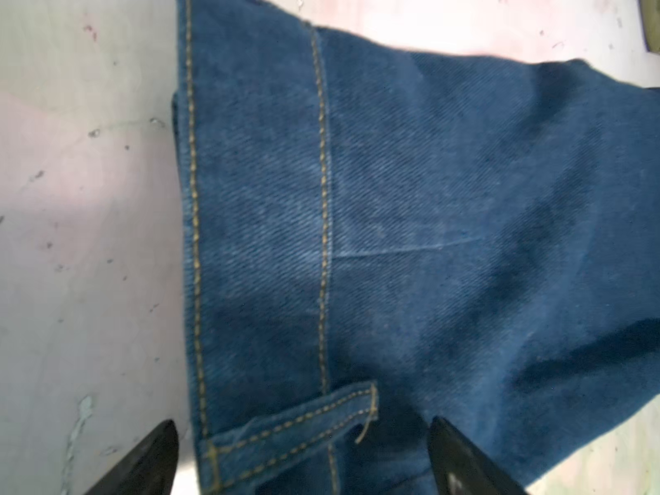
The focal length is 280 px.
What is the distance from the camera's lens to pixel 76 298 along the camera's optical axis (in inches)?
3.34

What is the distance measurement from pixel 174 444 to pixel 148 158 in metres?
0.093

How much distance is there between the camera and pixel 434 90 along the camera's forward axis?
13.6cm

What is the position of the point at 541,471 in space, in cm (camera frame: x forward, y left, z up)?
(16.1, -11.8, -11.8)

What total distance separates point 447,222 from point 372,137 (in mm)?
47

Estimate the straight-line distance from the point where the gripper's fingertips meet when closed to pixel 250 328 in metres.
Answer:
0.035

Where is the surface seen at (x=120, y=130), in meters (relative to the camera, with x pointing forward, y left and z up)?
(0.095, 0.075, 0.039)

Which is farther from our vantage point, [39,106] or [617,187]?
[617,187]

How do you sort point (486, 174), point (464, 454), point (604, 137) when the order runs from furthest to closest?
point (604, 137), point (486, 174), point (464, 454)

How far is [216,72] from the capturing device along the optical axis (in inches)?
3.57

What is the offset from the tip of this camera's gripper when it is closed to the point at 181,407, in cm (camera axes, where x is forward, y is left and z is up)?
(0.8, 4.7, 0.0)

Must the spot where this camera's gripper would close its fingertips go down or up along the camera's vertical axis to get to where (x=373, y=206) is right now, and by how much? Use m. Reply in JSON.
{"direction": "up", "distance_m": 0.071}

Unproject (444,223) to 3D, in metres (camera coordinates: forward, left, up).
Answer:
(0.122, -0.047, 0.008)

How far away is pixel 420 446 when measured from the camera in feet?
0.398

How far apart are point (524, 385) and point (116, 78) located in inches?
8.99

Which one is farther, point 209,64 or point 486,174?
point 486,174

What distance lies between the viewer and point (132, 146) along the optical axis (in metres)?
0.096

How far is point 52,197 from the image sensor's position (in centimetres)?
8.4

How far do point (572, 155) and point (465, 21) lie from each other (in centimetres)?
9.8

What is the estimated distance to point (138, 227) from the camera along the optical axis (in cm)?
9.5

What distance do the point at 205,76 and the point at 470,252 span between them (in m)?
0.123

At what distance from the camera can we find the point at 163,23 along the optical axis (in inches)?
4.05

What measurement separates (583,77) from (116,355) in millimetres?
270

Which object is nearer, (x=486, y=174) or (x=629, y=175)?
(x=486, y=174)

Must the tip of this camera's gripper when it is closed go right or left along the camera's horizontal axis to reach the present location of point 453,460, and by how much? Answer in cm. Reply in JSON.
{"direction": "right", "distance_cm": 4.4}

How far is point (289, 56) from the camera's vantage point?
9.7 centimetres

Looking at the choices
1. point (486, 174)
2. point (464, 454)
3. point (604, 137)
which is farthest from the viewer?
point (604, 137)
